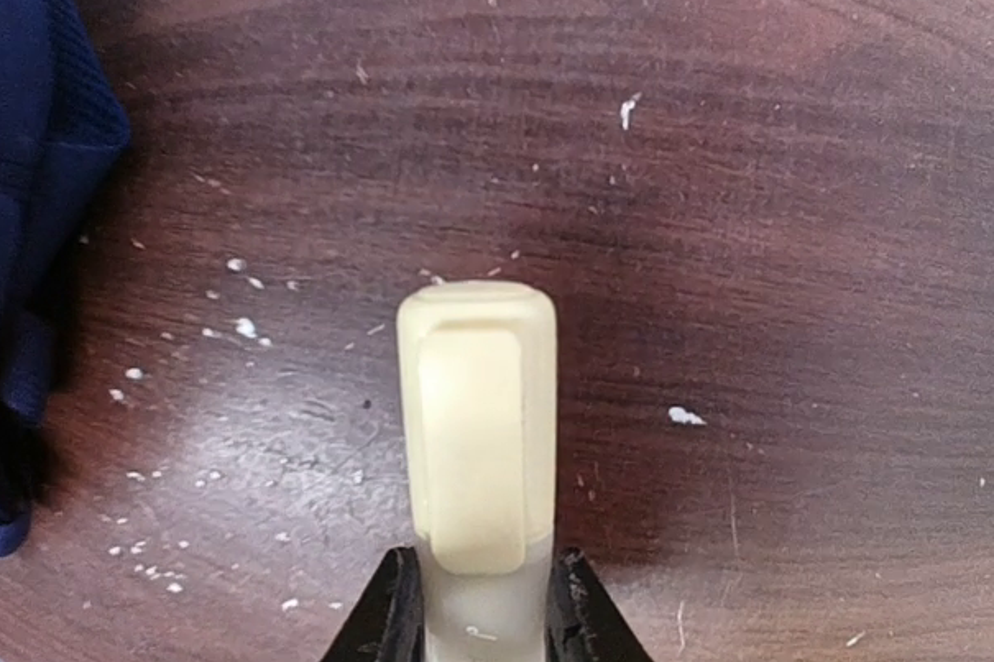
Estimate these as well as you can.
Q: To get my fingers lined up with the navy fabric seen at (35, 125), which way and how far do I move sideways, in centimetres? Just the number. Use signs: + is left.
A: 10.4
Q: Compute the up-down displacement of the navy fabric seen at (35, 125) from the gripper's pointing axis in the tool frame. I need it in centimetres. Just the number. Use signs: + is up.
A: 7.9
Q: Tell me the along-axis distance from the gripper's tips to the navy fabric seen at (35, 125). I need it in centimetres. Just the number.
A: 4.0
